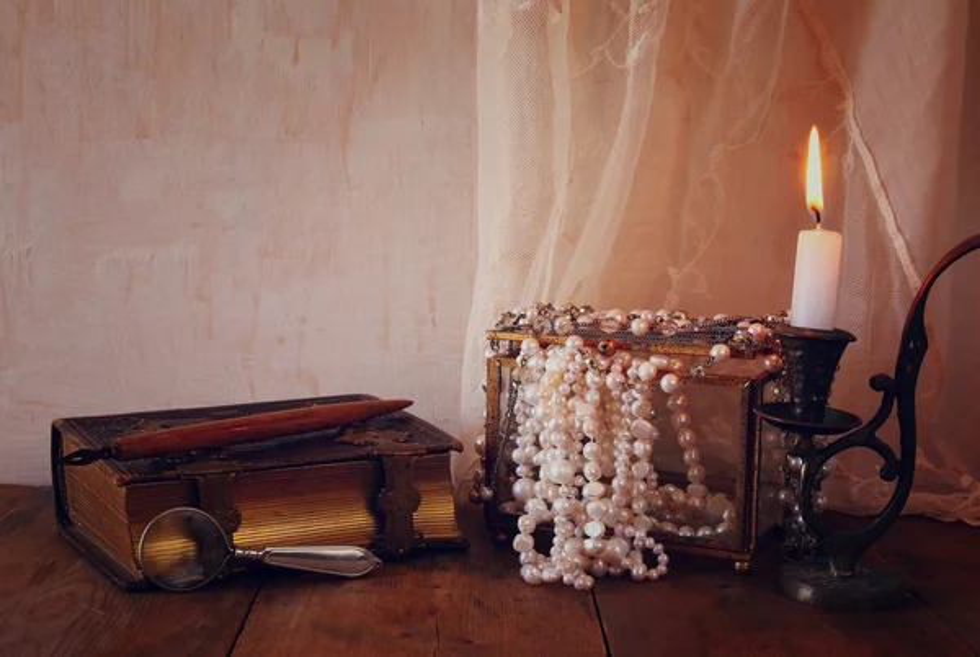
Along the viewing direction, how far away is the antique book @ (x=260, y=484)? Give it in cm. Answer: 82.9 centimeters from the camera.
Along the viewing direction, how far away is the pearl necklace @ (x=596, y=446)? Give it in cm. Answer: 84.0 centimeters from the camera.
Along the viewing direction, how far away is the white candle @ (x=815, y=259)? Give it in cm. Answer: 77.5 centimeters from the camera.
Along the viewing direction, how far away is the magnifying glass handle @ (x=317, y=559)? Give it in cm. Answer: 82.4 centimeters from the camera.
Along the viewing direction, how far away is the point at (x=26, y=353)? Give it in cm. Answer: 102.4 centimeters from the camera.
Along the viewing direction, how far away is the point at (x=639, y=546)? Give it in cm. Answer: 84.4 centimeters from the camera.
